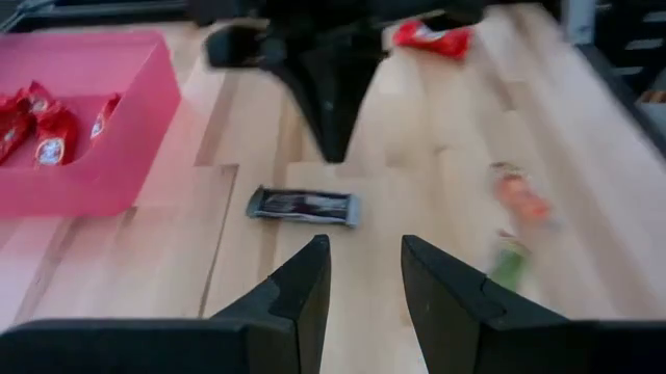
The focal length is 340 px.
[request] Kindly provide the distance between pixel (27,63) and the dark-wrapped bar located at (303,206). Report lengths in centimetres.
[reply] 35.2
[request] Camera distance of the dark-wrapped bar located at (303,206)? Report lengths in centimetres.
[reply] 26.6
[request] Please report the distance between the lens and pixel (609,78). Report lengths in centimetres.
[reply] 35.0
